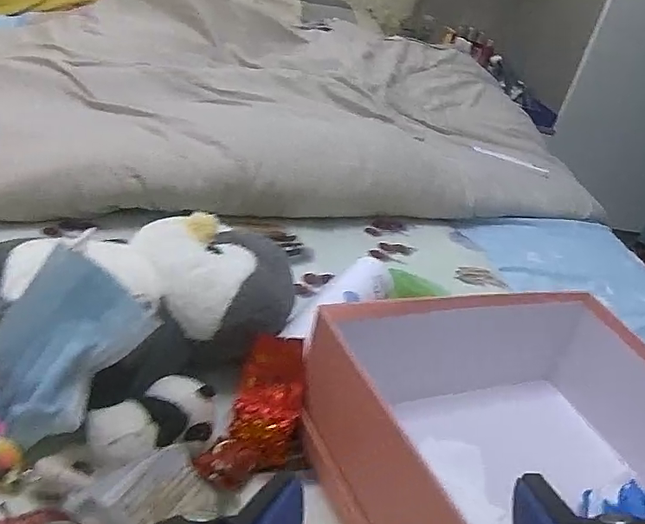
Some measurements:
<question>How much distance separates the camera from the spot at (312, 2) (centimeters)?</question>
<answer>about 186.9 centimeters</answer>
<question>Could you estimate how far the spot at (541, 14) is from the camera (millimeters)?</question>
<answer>about 2125 millimeters</answer>
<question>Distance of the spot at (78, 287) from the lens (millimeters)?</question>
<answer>about 417 millimeters</answer>
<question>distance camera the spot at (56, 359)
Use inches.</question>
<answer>about 16.5 inches</answer>
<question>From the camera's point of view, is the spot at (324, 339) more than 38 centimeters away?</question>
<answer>yes</answer>
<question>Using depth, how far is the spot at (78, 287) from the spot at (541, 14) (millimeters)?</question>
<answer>about 2149 millimeters</answer>
